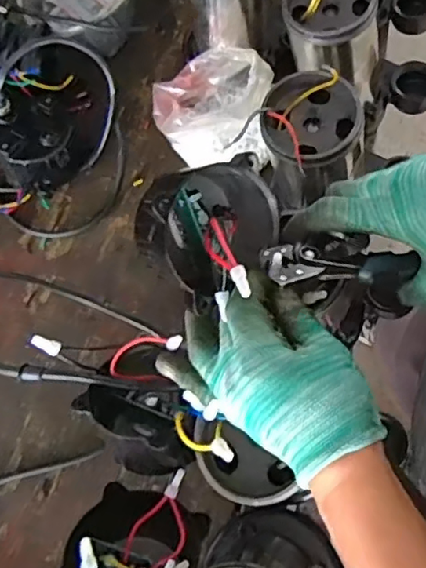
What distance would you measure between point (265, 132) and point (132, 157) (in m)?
0.264

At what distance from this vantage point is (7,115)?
63.4 centimetres

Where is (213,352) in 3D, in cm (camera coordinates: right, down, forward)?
(0.4, 4.5, 40.6)

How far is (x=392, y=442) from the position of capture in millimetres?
512

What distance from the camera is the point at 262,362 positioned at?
1.158 ft

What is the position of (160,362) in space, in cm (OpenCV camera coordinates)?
(-3.5, 5.5, 44.4)

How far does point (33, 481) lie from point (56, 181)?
314mm

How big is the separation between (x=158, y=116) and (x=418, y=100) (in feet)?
0.981

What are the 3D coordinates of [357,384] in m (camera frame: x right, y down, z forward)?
(0.093, 0.062, 0.361)

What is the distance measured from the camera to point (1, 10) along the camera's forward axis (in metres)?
0.663

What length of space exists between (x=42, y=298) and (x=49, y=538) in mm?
240

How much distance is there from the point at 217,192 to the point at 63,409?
0.312 metres

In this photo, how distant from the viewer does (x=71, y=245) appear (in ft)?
2.258

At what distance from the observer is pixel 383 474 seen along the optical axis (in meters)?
0.344

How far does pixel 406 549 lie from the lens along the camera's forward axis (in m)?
0.320

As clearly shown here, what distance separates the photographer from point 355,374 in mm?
365

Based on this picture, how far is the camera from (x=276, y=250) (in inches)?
15.72
